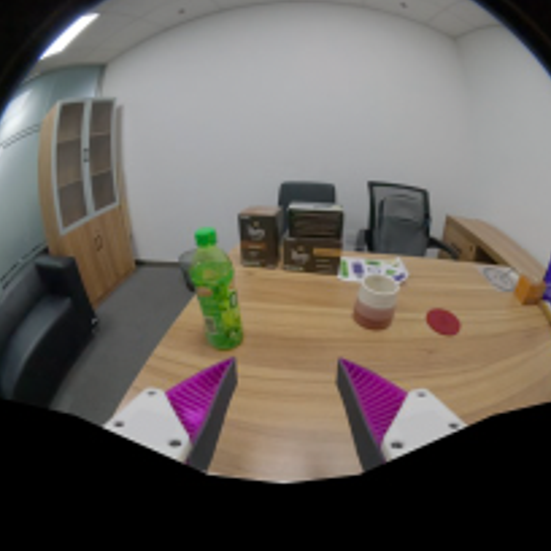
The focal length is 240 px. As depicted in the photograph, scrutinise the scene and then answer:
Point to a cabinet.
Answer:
(85, 190)

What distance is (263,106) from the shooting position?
1425 mm

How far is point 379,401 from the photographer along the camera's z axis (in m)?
0.091

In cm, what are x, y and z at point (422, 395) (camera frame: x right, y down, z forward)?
(6.5, 5.5, 8.0)

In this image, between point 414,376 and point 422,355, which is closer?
point 414,376

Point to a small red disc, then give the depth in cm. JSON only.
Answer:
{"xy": [444, 320], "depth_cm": 40.8}

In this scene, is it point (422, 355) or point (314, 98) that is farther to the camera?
point (314, 98)

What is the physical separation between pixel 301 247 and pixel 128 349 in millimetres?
1511

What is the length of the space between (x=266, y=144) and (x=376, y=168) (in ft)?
2.793

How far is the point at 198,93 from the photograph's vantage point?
141.9cm

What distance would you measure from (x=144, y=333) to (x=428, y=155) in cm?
255.0

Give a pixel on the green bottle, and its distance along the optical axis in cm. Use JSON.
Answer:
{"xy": [217, 287], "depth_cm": 32.5}

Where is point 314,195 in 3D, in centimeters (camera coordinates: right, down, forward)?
(24.9, -51.1, 144.2)

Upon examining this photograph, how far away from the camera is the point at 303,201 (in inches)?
57.65

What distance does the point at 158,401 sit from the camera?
0.273 feet

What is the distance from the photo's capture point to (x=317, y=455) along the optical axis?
22.1 cm

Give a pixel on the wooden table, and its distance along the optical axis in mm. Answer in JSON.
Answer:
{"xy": [306, 374], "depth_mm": 338}

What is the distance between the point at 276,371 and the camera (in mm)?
345

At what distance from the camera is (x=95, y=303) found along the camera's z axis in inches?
70.99

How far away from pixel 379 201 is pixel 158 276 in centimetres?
217.8

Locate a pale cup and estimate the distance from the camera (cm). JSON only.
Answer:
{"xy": [379, 298], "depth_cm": 37.6}

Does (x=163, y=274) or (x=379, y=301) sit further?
(x=163, y=274)
